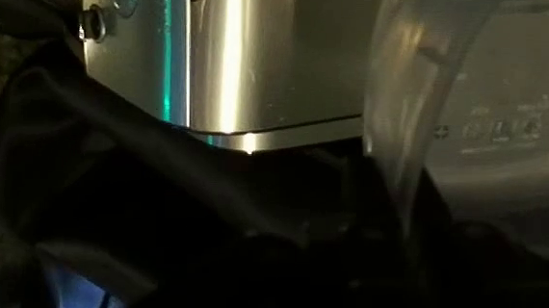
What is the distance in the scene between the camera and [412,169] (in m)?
0.15

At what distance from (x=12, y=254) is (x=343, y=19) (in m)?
0.46

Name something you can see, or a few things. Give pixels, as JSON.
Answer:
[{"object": "dark curtain", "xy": [171, 171]}]

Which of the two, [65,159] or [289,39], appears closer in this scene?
[289,39]

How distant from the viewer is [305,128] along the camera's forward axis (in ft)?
1.11

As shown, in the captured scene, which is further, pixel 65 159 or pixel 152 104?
pixel 65 159

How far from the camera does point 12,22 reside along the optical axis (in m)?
0.55

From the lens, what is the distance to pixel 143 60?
348mm

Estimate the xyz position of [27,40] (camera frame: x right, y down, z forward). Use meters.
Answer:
(-0.216, -0.099, 0.608)

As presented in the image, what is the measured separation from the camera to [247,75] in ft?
1.07

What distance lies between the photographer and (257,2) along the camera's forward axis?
31.4 centimetres

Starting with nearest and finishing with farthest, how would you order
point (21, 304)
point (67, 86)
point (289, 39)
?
1. point (289, 39)
2. point (67, 86)
3. point (21, 304)

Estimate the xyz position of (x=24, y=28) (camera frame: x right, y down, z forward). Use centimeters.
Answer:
(-20.1, -10.1, 55.9)

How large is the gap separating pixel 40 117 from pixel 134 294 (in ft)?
0.56

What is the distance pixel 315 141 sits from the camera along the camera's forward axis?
13.53 inches

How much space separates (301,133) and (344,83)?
1.24 inches

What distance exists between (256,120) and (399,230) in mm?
202

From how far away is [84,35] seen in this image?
391 mm
